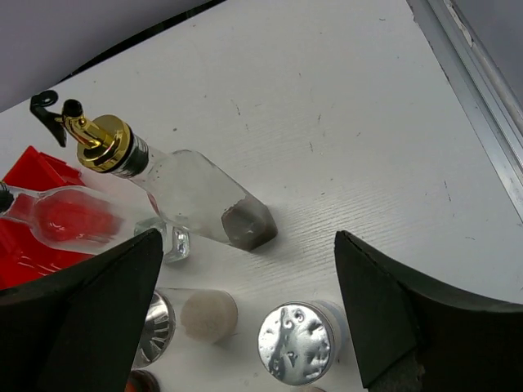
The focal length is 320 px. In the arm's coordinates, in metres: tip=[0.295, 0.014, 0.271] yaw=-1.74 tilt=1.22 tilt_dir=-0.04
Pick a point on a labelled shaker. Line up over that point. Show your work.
Labelled shaker: at (184, 316)
Spot straight below the gripper: (329, 278)
Offset right in the image ≈ -0.118 m
Offset up in the image ≈ -0.042 m
Image right, in the arm's axes = (cos(yaw), sin(yaw)) = (cos(-1.74), sin(-1.74)) = (-0.168, -0.986)
Image up, in the arm's axes = (-sin(yaw), cos(yaw)) = (0.986, -0.168)
Move = offset right × image right + offset up × image up = -0.118 × (-0.168, -0.986) + (-0.042) × (0.986, -0.168) = (-0.022, 0.123) m
Target = tip + move = (0.295, 0.014) + (-0.022, 0.123) = (0.273, 0.137) m
Length of the move = √((-0.022)² + 0.123²) = 0.125 m
Lined up to begin with (within 0.02 m)? 0.125 ≥ 0.02, so no
